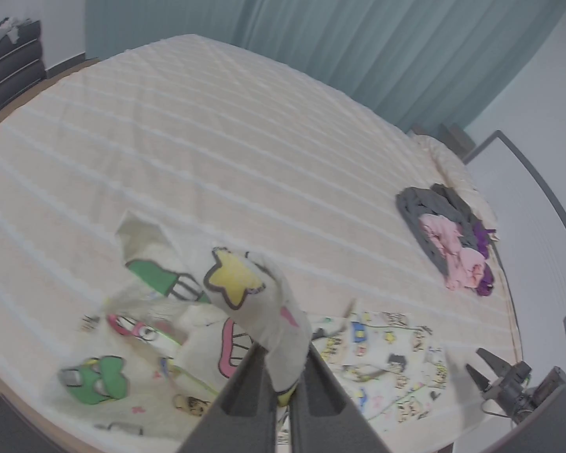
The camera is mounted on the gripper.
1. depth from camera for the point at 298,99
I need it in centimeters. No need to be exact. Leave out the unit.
70
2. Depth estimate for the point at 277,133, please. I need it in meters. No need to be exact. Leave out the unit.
0.50
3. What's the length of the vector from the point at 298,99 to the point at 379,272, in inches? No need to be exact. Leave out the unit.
26
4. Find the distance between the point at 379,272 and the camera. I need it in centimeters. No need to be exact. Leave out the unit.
38
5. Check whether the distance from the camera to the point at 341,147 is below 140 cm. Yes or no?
yes
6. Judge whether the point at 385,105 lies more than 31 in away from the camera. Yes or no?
yes
